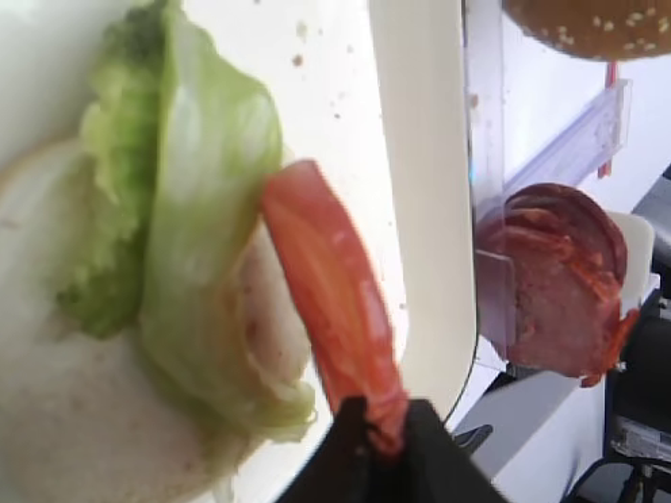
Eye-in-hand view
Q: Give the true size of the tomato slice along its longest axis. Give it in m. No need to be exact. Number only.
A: 0.05
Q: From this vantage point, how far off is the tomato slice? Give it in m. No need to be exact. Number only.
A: 0.11
